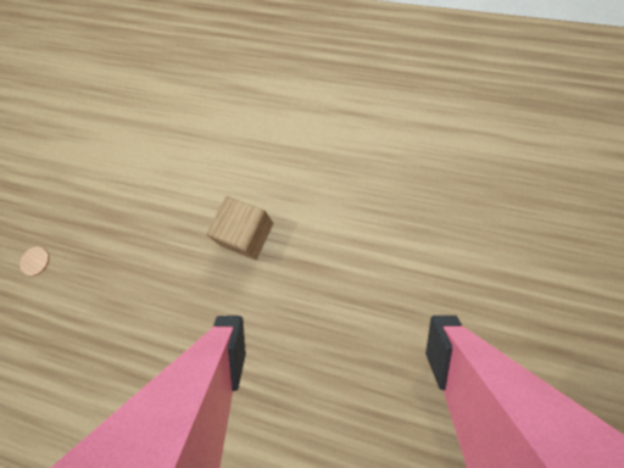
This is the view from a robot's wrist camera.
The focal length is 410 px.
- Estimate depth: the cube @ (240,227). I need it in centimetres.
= 25.9
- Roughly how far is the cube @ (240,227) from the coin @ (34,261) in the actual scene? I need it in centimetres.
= 16.8
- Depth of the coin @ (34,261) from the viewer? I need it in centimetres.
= 30.1
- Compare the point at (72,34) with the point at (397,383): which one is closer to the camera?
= point at (397,383)
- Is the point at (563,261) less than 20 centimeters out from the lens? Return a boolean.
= False
